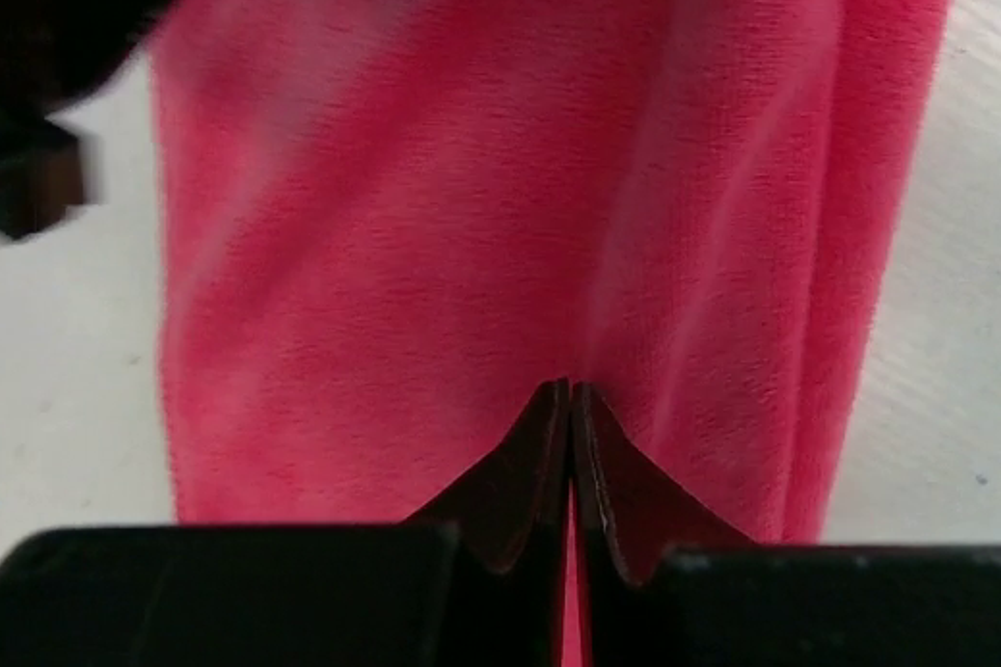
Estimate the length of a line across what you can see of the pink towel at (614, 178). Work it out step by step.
Actual span ≈ 15.5 cm
Endpoints: (162, 164), (901, 188)
Apparent span = √((901 - 162)² + (188 - 164)²) = 739 px
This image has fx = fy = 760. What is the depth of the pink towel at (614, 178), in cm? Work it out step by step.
Depth = focal length · actual span / apparent span = 760 · 15.5 / 739 = 15.9 cm
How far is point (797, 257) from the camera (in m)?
0.14
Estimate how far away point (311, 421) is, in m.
0.18
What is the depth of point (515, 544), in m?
0.07
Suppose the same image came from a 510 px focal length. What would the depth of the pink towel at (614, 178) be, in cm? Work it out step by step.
Depth = focal length · actual span / apparent span = 510 · 15.5 / 739 = 10.7 cm
